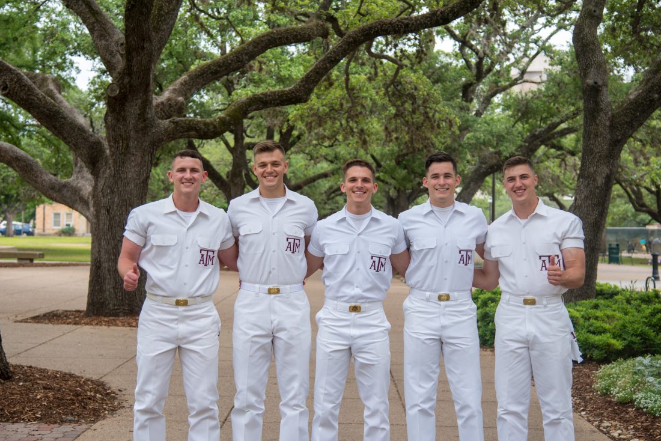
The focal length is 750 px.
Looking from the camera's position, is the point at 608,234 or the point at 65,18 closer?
the point at 65,18

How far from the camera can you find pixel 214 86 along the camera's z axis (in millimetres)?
26732

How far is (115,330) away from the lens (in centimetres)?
1154

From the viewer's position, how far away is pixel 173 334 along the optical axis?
4804 mm

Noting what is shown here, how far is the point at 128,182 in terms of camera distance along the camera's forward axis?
1241cm

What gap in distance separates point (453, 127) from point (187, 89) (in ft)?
24.5

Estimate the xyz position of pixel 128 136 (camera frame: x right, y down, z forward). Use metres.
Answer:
(-3.30, -1.37, 12.22)

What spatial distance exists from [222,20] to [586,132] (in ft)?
37.0

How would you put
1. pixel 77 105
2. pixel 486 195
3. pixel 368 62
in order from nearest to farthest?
pixel 368 62 < pixel 77 105 < pixel 486 195

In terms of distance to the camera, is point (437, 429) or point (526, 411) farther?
point (437, 429)

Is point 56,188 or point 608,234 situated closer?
point 56,188

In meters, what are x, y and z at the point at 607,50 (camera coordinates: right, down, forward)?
(5.74, -3.52, 15.60)

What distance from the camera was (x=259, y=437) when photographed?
488 cm

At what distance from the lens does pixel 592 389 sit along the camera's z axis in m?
7.90

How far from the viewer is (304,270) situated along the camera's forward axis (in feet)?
16.9

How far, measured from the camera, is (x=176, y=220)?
501cm

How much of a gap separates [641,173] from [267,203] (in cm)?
3444

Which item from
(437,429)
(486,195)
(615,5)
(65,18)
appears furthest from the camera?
(486,195)

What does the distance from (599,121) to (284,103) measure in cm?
505

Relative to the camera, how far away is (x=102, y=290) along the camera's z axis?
12.6 m

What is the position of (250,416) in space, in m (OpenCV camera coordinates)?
(-0.52, 1.27, 4.85)

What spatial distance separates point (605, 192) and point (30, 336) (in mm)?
8916

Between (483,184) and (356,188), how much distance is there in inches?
1539
